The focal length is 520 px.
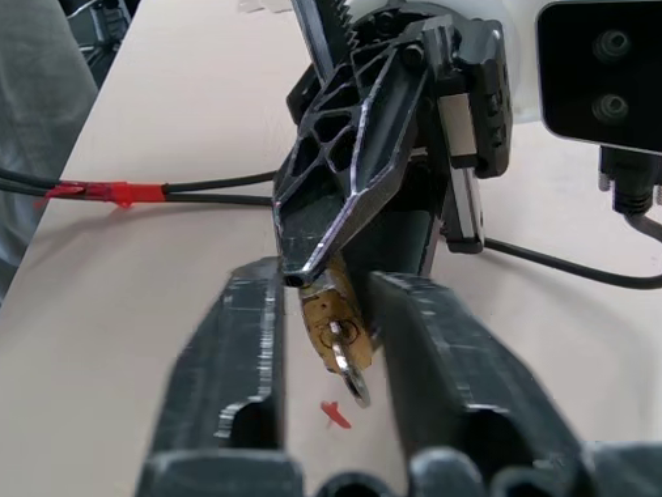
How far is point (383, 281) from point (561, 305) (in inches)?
8.41

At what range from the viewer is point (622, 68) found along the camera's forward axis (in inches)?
5.19

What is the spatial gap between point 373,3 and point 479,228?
80mm

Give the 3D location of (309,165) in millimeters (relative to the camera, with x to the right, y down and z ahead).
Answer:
(-5, -18, 113)

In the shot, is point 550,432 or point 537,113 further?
point 537,113

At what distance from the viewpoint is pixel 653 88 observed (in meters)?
0.130

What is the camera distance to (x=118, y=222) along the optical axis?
0.310m

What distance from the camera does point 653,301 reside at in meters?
0.276

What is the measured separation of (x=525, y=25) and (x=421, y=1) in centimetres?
3.0

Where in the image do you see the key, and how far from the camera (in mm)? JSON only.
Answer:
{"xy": [353, 385], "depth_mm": 107}

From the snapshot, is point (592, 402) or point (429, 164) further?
point (592, 402)

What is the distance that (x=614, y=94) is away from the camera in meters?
0.137

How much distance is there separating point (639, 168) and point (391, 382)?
11.6 centimetres

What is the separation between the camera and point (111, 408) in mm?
229

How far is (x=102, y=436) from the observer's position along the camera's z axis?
0.723 feet

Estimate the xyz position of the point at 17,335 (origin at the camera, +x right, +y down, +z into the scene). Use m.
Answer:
(-0.161, 0.045, 0.253)

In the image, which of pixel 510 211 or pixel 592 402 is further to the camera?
pixel 510 211

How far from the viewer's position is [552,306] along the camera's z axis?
0.273 meters
